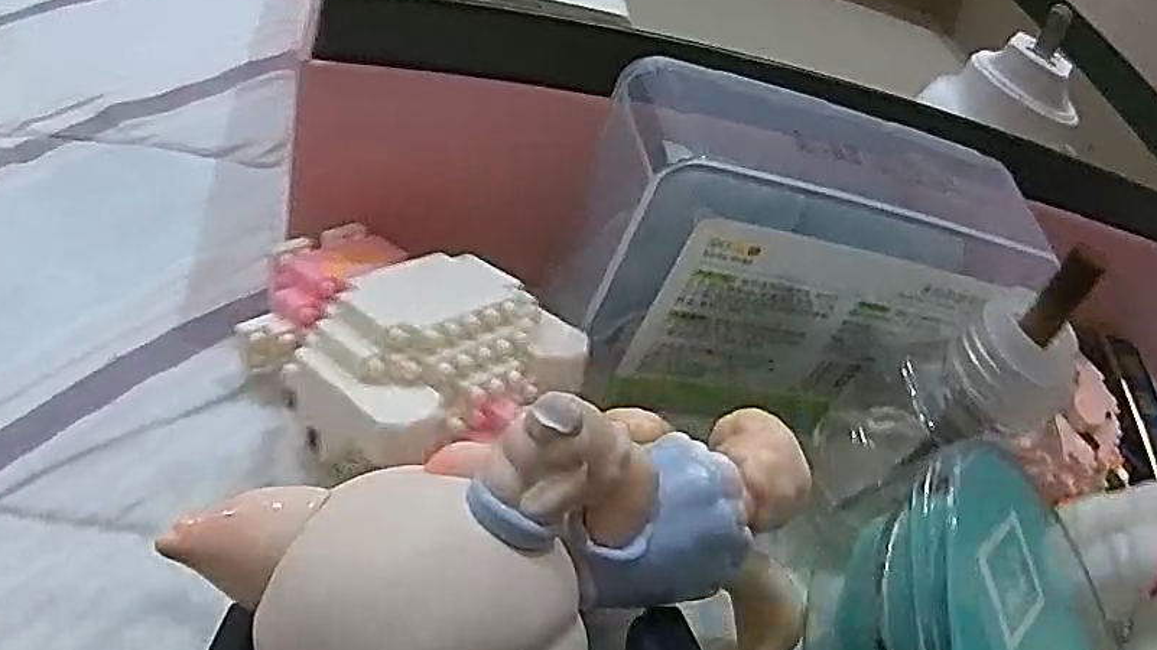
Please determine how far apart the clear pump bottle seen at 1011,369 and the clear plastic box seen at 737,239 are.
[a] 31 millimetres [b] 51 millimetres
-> [b]
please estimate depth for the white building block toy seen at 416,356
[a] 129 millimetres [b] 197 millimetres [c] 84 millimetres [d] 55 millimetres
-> [a]
